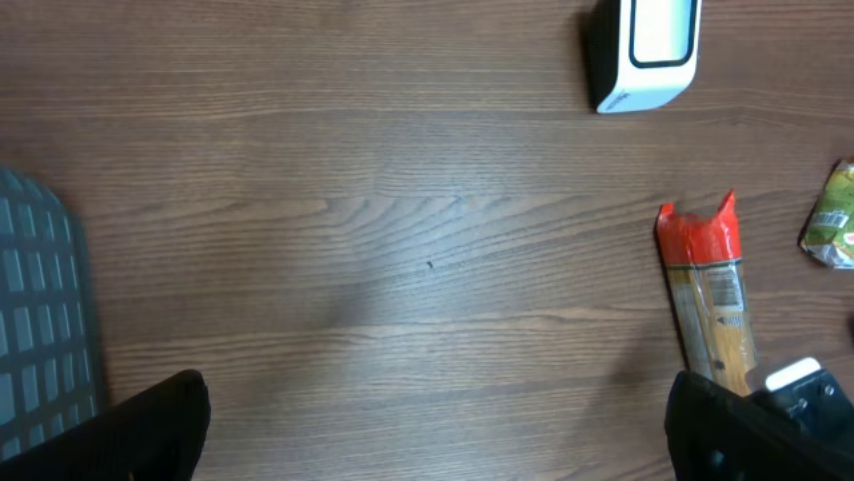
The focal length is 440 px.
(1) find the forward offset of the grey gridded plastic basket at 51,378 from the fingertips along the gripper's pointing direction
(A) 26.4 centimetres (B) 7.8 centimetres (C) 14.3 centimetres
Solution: C
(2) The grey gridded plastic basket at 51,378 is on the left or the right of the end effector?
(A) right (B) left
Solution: B
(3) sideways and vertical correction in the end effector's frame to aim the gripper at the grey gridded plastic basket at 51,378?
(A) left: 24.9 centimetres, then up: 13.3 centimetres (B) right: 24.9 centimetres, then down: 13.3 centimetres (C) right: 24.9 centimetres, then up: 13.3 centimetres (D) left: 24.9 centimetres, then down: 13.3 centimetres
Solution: D
